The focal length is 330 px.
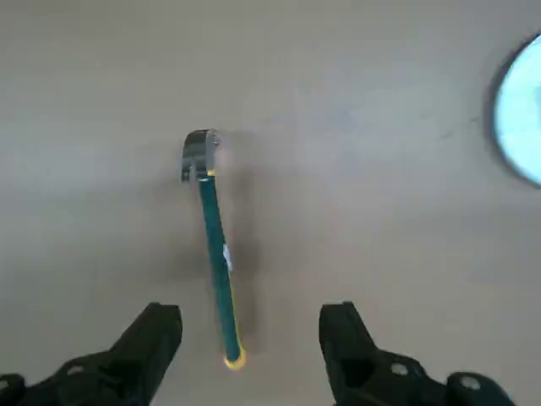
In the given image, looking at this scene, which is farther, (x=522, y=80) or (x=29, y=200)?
(x=29, y=200)

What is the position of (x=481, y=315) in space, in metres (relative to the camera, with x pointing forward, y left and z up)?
(0.410, -0.263, -0.138)

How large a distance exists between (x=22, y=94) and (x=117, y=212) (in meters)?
0.174

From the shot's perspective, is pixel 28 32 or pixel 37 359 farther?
pixel 37 359

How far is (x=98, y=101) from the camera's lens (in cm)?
37.9

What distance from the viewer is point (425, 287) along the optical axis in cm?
40.6

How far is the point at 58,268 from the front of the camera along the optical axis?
40.8 centimetres

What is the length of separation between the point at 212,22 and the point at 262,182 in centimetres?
18.9

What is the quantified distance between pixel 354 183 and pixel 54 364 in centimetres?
45.3

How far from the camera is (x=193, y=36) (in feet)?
1.208

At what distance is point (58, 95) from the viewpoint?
379mm

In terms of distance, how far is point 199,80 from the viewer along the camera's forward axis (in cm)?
37.5

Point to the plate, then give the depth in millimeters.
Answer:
(521,117), 371 millimeters

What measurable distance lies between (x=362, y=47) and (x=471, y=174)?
19.7 centimetres

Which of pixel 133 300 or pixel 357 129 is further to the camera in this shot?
pixel 133 300

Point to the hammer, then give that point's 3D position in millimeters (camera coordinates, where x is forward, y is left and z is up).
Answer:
(215,255), at (352, 62, -52)

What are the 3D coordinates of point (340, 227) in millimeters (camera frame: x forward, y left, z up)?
(396, -81, -25)

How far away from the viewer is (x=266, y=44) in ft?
1.210

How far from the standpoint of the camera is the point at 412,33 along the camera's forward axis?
1.200 feet
